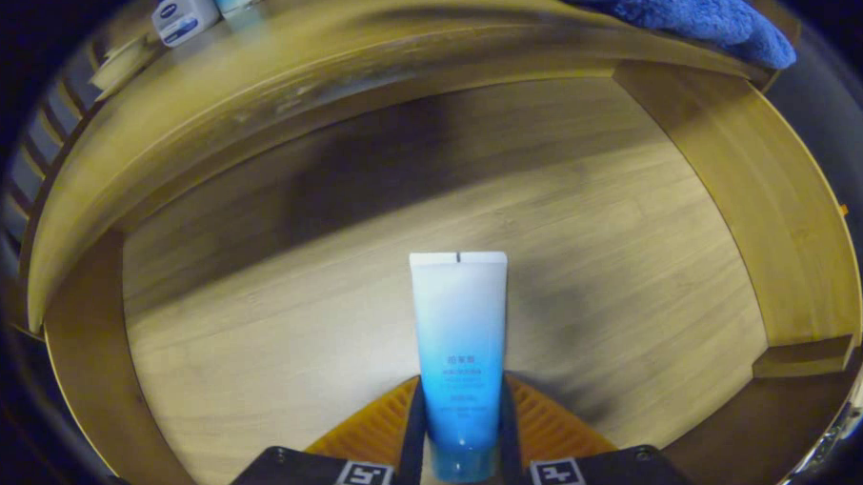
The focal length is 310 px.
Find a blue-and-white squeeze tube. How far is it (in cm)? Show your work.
Pixel: (459, 341)
Edge pixels: (420, 367), (503, 367)
Size in pixels = 503 − 420 = 83 px
Actual size ≈ 3.5 cm
Depth = focal length × actual size / size in pixels = 310 × 3.5 / 83 = 13.1 cm
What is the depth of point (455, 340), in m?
0.12
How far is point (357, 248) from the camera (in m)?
0.17
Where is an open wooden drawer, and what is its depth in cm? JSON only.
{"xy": [592, 227], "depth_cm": 18.1}
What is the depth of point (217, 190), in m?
0.18
